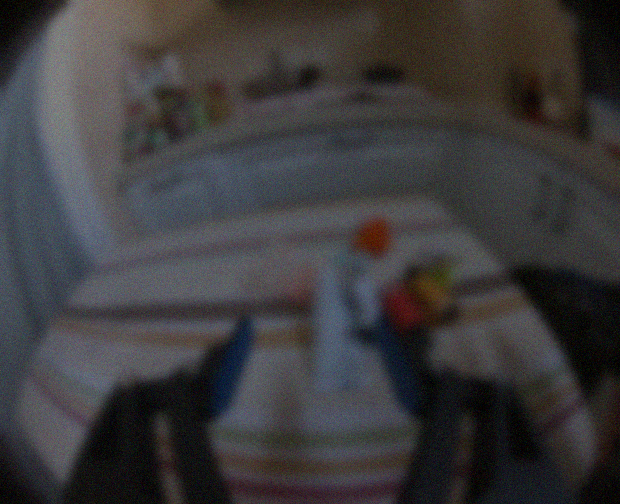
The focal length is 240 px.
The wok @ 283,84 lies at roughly 65 centimeters from the camera.
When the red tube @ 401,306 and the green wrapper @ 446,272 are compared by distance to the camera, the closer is the red tube.
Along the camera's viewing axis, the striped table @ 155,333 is 22 centimeters out.
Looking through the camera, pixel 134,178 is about 59 centimeters away.
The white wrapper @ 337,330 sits 18 centimeters from the camera.
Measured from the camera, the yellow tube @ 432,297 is 19 centimeters away.
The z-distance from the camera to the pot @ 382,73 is 69 centimeters.
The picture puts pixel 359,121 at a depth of 57 centimeters.
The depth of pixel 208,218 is 72 centimeters.
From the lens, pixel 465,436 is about 10 centimeters away.
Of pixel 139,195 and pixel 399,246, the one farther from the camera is pixel 139,195.
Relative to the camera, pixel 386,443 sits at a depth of 12 centimeters.
